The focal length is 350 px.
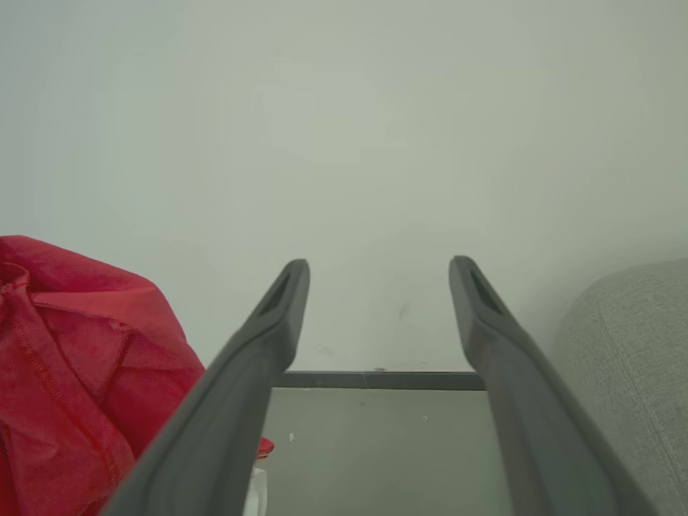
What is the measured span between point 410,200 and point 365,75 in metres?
0.158

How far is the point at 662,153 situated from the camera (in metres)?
0.350

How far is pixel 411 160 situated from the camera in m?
0.430

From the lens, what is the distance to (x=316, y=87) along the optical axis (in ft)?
1.354

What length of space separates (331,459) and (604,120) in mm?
613

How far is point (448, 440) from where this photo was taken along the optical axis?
22.34 inches

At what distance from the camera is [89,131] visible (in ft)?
1.740

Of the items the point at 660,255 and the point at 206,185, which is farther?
the point at 206,185

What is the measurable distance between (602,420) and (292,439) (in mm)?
526

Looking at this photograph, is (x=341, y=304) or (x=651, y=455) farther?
(x=341, y=304)

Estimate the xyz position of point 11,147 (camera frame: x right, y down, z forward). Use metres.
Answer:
(-0.548, -0.183, 0.586)

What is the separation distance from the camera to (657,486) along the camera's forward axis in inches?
7.65

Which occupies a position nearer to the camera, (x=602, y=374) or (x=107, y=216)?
(x=602, y=374)

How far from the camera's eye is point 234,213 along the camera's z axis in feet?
1.786

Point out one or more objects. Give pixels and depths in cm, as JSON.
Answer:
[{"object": "lifted garment", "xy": [51, 359], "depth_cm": 19.9}]

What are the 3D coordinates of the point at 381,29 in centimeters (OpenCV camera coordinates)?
(4.0, -23.8, 36.3)

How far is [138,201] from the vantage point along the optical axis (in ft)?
1.900

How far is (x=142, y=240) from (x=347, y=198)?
1.263 feet
